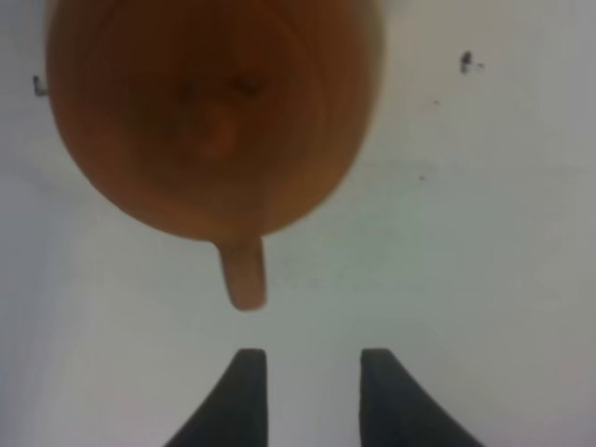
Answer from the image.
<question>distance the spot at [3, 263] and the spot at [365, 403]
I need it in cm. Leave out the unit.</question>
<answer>22.3</answer>
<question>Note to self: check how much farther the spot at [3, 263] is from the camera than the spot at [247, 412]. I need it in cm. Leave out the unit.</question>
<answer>17.8</answer>
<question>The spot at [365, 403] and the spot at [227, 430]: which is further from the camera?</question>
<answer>spot at [365, 403]</answer>
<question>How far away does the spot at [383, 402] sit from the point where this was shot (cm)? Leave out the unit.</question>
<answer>9.8</answer>
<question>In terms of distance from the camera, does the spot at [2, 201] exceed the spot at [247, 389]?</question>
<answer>yes</answer>
